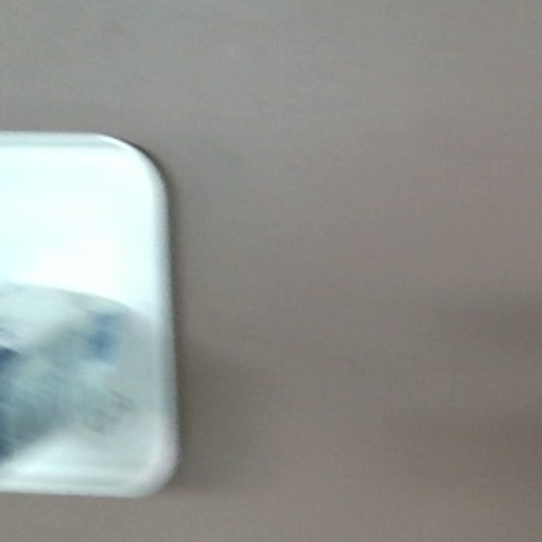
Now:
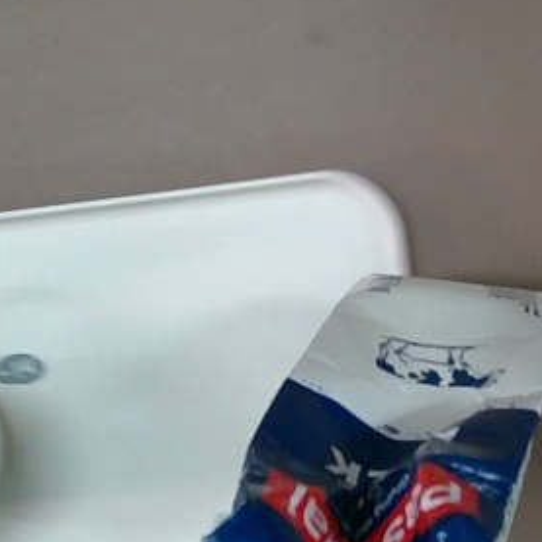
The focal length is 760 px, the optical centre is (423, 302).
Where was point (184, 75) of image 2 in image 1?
[11, 48]
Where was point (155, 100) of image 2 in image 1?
out of view
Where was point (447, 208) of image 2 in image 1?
[209, 184]
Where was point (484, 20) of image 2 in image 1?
[250, 38]
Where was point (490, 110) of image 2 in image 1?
[249, 111]
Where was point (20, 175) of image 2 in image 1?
out of view
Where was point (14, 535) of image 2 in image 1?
out of view
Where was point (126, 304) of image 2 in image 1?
out of view
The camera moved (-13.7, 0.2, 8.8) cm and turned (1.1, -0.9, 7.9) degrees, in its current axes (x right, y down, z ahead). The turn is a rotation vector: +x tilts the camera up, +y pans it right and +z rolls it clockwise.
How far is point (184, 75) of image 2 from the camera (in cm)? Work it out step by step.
Same point in image 1: (11, 48)
Lens distortion: small
Without the rotation = (11, 48) rotated by (-1.1, 0.9, -7.9) degrees = (-1, 123)
Parallax in x = -1 − 184 = -185 px
Pixels from centre = -1 − 423 = -424 px
Depth = (focal length × move right − pixels from centre × move ahead) / parallax = (760 × (-13.7) − (-424) × 8.8) / (-185) = (-10412 − (-3731.2)) / (-185) = -6680.8 / (-185) = 36.1 cm
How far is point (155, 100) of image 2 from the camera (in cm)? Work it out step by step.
Same point in image 1: out of view, so can't triangulate
Estimated depth ≈ 35.5 cm
